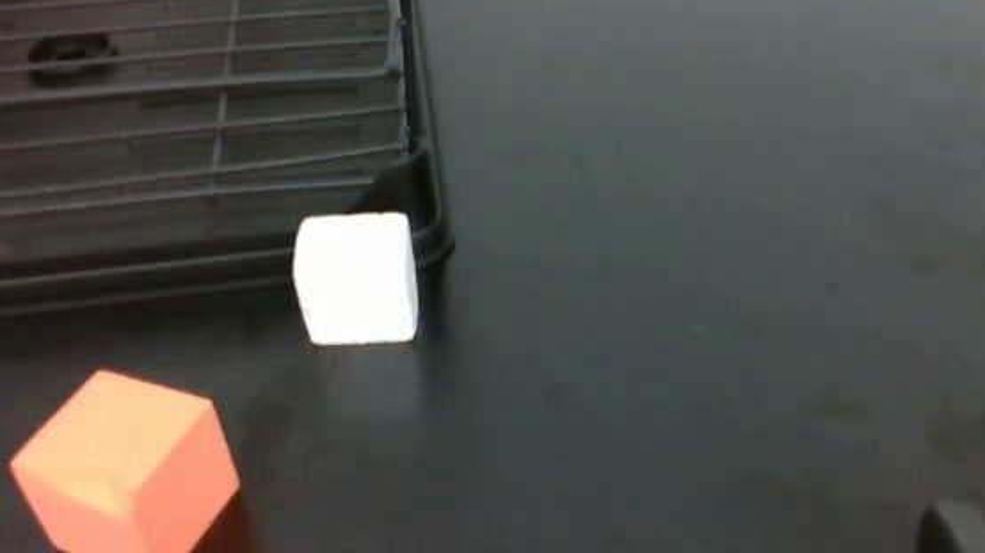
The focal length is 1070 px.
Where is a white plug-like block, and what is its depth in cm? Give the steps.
Pixel: (352, 260)
Endpoints: (353, 216), (358, 344)
Size in the image = √((358 − 353)² + (344 − 216)²) = 128 px
Real size ≈ 4.5 cm
Distance from the camera = focal length × real size / size in the image = 1070 × 4.5 / 128 = 37.6 cm
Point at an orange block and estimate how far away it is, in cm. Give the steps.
Pixel: (128, 473)
Endpoints: (66, 552), (186, 393)
Size in the image = √((186 − 66)² + (552 − 393)²) = 199 px
Real size ≈ 5.5 cm
Distance from the camera = focal length × real size / size in the image = 1070 × 5.5 / 199 = 29.6 cm
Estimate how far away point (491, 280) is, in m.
0.40
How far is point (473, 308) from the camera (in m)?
0.39
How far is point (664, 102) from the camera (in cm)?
49.8
